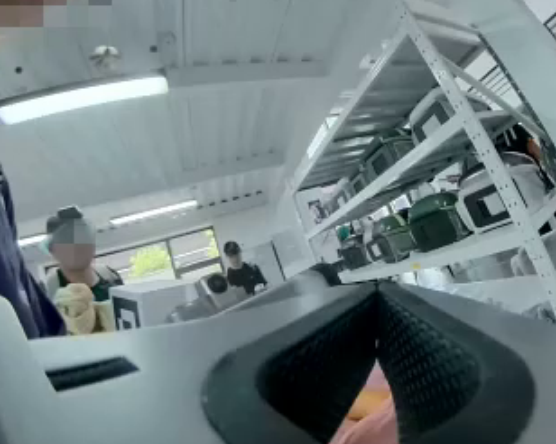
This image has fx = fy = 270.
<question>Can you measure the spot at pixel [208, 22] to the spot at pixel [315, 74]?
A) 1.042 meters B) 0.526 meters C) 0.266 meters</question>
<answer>A)</answer>
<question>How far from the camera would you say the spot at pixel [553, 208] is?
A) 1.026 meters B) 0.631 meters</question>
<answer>B)</answer>
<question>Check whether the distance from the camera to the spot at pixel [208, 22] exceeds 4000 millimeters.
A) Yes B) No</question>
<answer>B)</answer>
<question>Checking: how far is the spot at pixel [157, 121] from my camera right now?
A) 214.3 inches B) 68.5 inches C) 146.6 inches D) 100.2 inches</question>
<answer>D)</answer>
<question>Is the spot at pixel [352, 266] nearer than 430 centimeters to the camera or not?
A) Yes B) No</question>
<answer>A)</answer>
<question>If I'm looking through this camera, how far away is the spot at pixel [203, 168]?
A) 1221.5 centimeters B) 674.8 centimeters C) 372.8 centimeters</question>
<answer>C)</answer>
